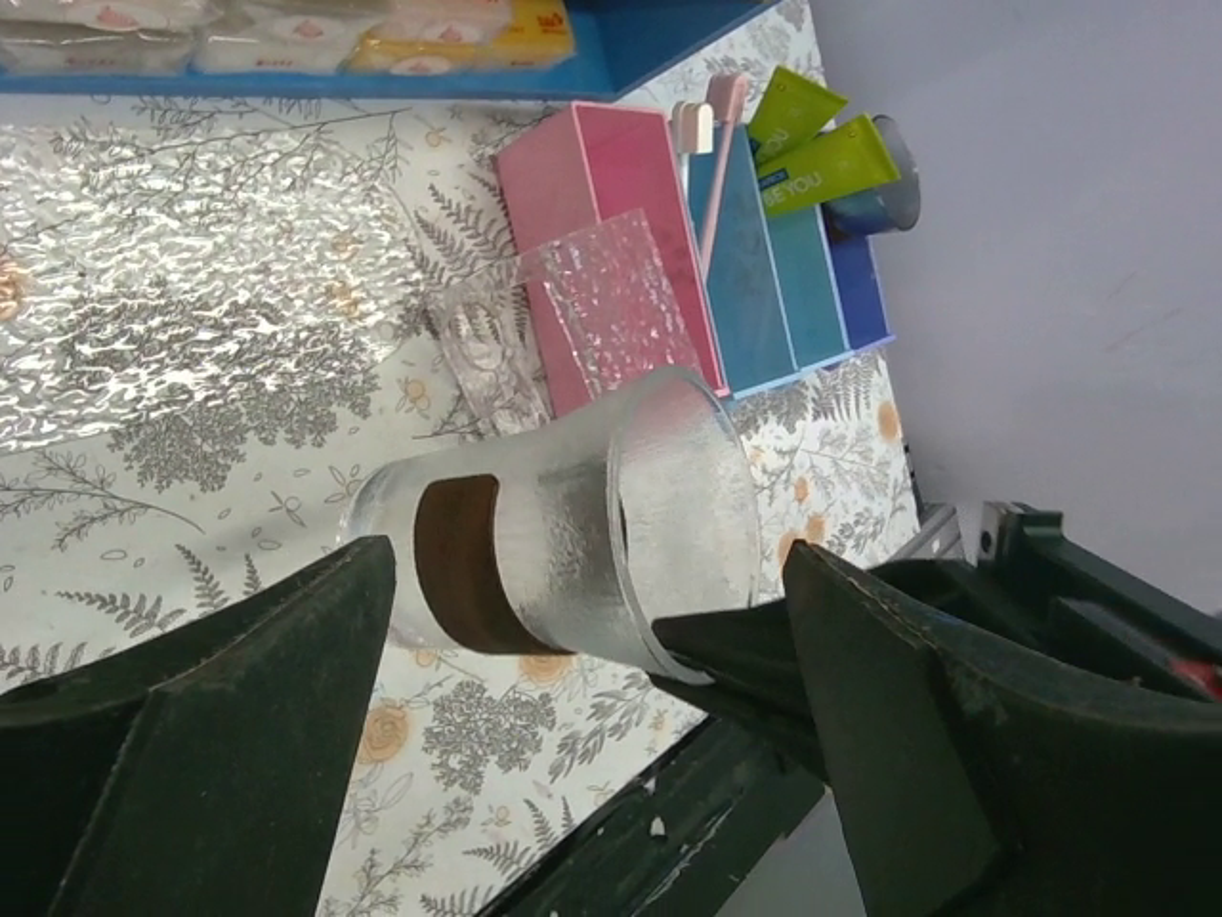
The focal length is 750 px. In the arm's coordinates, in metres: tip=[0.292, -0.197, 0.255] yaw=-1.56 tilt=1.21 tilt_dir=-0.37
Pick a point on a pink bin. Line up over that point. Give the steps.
Pink bin: pixel (545, 170)
Spot straight below the gripper: (210, 574)
Gap right in the image ≈ 0.131 m
Gap up in the image ≈ 0.217 m
Image right, in the arm's axes = (cos(yaw), sin(yaw)) = (cos(-1.56), sin(-1.56)) = (0.011, -1.000)
Image up, in the arm's axes = (-sin(yaw), cos(yaw)) = (1.000, 0.011)
Move = gap right * image right + gap up * image up = 0.131 * (0.011, -1.000) + 0.217 * (1.000, 0.011) = (0.218, -0.129) m
New position = tip + move = (0.292, -0.197) + (0.218, -0.129) = (0.510, -0.326) m
Length of the move = sqrt(0.218^2 + (-0.129)^2) = 0.253 m
Lined up already (within 0.02 m)? 0.253 >= 0.02, so no
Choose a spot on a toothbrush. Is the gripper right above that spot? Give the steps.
Toothbrush: pixel (728, 90)
Spot straight below the gripper: (210, 574)
Gap right in the image ≈ 0.233 m
Gap up in the image ≈ 0.292 m
Image right, in the arm's axes = (cos(yaw), sin(yaw)) = (cos(-1.56), sin(-1.56)) = (0.011, -1.000)
Image up, in the arm's axes = (-sin(yaw), cos(yaw)) = (1.000, 0.011)
Move = gap right * image right + gap up * image up = 0.233 * (0.011, -1.000) + 0.292 * (1.000, 0.011) = (0.295, -0.230) m
New position = tip + move = (0.292, -0.197) + (0.295, -0.230) = (0.587, -0.427) m
Length of the move = sqrt(0.295^2 + (-0.230)^2) = 0.374 m
Lined up (within 0.02 m)? 0.374 >= 0.02, so no
